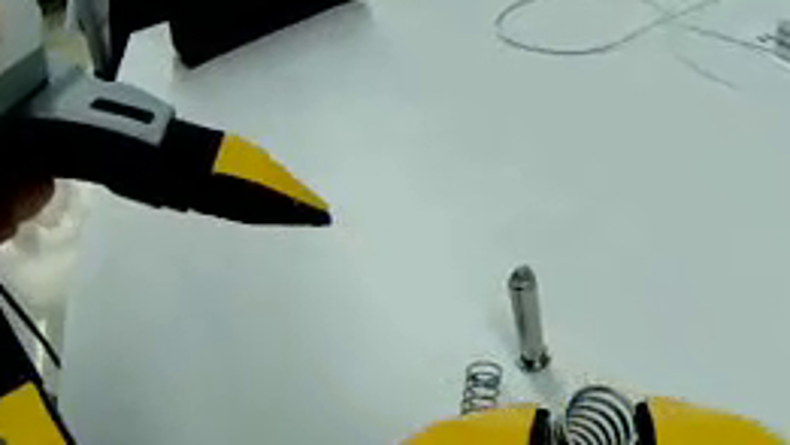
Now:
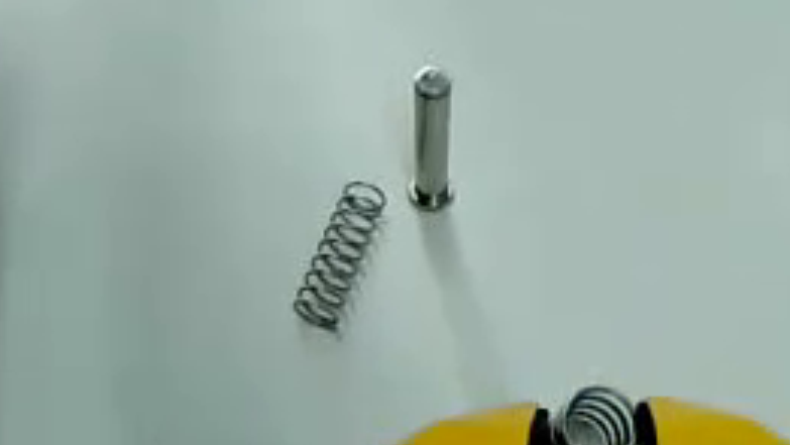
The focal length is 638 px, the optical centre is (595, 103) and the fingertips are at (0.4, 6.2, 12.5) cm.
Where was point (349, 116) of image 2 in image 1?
[456, 314]
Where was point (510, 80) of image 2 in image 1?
[576, 262]
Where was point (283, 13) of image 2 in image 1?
[374, 241]
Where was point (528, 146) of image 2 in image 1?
[601, 306]
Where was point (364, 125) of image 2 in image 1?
[470, 319]
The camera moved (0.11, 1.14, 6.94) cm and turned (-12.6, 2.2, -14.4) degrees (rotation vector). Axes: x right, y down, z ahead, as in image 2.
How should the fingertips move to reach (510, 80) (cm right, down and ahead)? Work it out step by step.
Same point in image 1: (576, 262)
Lens distortion: too large to triangulate
Estimated depth ~ 28.1 cm
Right of the camera = (x - centre x) * depth / focal length = (510 - 595) * 28.1 / 638 = -3.7 cm
Down from the camera = (y - centre y) * depth / focal length = (80 - 103) * 28.1 / 638 = -1.0 cm
From the fingertips = (right, down, depth) - fingertips = (-3.7, -1.0, 28.1) - (0.4, 6.2, 12.5) = (-4.1, -7.2, 15.6) cm
Is that point where the fingertips would close? no
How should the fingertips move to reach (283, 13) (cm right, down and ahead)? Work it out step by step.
Same point in image 1: (374, 241)
Lens distortion: too large to triangulate
Estimated depth ~ 28.4 cm
Right of the camera ~ -15.3 cm
Down from the camera ~ -4.4 cm
From the fingertips = (right, down, depth) - fingertips = (-15.3, -4.4, 28.4) - (0.4, 6.2, 12.5) = (-15.7, -10.6, 15.9) cm
Is that point where the fingertips would close? no
